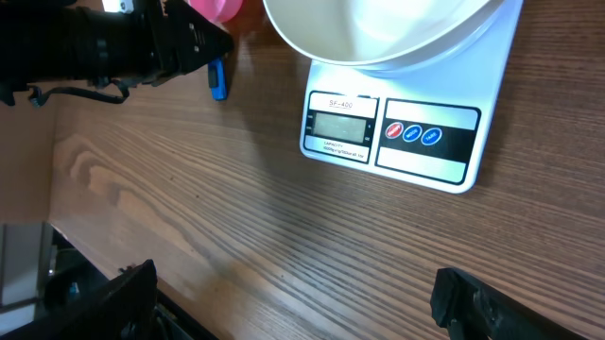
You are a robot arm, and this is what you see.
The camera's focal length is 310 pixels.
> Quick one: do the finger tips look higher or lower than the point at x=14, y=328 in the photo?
higher
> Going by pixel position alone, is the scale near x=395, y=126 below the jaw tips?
no
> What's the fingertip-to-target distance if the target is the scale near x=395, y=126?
0.178 m
